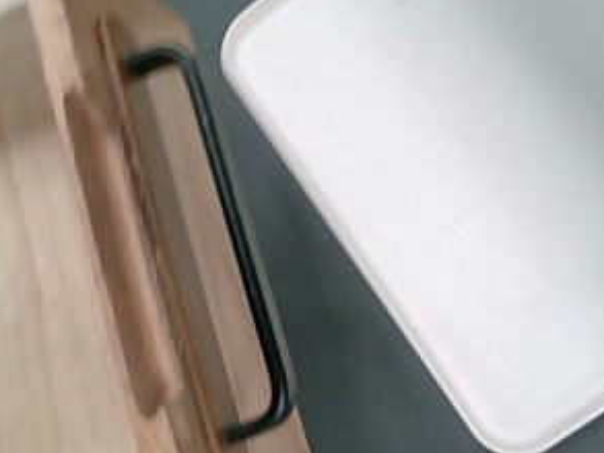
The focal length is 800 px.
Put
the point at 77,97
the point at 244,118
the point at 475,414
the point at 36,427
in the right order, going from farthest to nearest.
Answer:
1. the point at 244,118
2. the point at 475,414
3. the point at 36,427
4. the point at 77,97

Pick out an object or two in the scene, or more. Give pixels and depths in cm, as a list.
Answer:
- handle [244, 258]: 31.2 cm

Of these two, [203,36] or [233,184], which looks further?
[203,36]

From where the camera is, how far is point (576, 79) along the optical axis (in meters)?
0.539

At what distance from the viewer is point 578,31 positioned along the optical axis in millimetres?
543

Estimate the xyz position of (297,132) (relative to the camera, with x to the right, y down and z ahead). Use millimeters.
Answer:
(-3, -70, 594)

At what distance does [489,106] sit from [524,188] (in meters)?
0.064

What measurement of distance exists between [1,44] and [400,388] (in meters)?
0.335

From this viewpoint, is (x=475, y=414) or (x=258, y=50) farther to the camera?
(x=258, y=50)

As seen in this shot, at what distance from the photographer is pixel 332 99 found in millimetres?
589

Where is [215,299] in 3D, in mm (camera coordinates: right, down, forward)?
(-36, 30, 332)

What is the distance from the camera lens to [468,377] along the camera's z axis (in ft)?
1.763

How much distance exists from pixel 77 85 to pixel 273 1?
335 mm

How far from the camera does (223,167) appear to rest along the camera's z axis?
318 millimetres

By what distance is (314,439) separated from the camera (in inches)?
22.23

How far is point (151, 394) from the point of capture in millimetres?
282

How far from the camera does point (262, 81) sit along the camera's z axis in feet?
1.993

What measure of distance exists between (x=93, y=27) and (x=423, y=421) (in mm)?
348
